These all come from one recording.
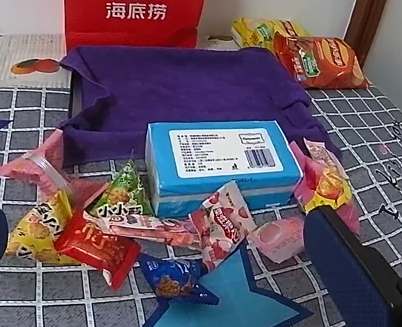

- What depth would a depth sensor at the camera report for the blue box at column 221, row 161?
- 363 millimeters
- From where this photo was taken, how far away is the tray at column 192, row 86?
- 540 millimeters
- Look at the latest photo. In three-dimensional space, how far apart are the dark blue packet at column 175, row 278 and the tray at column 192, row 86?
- 320 millimeters
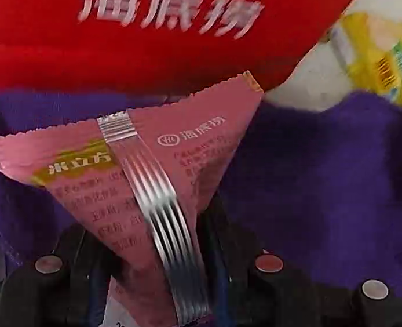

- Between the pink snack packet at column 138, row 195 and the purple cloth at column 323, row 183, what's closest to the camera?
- the pink snack packet
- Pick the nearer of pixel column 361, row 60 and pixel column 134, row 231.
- pixel column 134, row 231
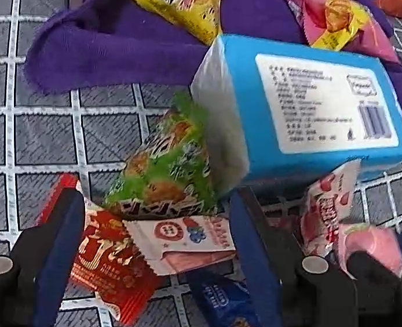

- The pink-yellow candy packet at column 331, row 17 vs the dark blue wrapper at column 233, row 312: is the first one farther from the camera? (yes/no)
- yes
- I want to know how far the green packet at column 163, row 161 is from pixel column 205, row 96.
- 70 millimeters
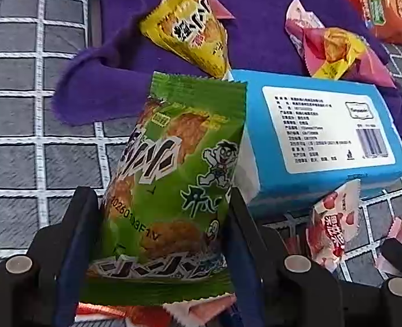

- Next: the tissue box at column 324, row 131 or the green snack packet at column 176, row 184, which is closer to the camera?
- the green snack packet
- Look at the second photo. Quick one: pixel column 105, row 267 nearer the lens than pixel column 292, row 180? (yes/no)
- yes
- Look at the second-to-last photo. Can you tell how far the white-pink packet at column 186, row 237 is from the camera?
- 173 millimeters
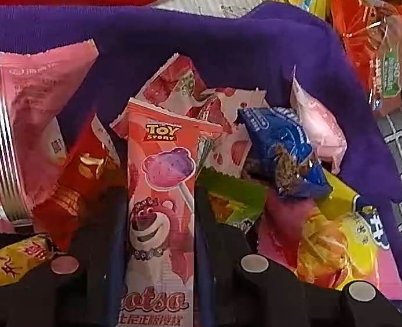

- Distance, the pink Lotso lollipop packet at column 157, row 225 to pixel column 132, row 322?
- 31 millimeters
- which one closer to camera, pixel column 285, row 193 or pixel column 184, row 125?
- pixel column 184, row 125
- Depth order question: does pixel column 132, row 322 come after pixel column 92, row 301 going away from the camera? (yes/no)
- yes
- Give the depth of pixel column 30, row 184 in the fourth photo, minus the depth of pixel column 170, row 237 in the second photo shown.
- 117 millimeters
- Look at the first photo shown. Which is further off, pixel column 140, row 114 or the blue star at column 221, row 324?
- pixel column 140, row 114
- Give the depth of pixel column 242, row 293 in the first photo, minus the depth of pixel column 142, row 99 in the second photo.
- 119 millimeters
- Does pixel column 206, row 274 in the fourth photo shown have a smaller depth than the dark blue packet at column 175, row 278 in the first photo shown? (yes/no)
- yes
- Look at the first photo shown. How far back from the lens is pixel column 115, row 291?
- 299 millimeters
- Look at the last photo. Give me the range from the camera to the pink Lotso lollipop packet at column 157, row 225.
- 107 millimeters
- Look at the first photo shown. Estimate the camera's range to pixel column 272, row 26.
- 648 millimeters
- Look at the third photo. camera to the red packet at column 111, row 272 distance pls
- 165 millimeters
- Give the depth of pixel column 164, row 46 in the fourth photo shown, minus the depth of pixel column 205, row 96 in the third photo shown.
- 64 millimeters
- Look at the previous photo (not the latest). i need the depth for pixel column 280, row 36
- 372 millimeters
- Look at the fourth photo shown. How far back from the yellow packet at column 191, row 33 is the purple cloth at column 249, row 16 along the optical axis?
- 99 millimeters
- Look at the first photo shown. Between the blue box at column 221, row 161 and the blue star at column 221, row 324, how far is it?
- 160 millimeters
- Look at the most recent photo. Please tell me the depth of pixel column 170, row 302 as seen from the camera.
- 97 millimeters
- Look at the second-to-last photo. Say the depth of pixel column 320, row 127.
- 238 millimeters
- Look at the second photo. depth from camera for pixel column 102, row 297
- 84 millimeters
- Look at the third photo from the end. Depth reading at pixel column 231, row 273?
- 213 millimeters
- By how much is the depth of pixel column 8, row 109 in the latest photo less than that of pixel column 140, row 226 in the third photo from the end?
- 60 millimeters
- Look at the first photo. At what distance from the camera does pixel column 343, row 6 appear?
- 777 millimeters
